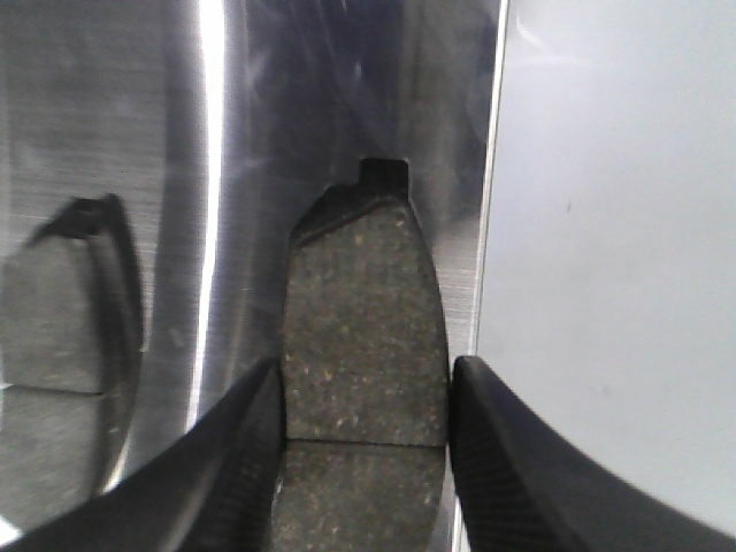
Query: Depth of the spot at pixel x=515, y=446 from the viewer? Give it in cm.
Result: 8.6
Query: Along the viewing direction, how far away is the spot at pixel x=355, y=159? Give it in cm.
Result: 18.6
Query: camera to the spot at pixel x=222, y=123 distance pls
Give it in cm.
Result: 18.8
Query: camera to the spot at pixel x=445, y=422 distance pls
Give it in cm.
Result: 12.2
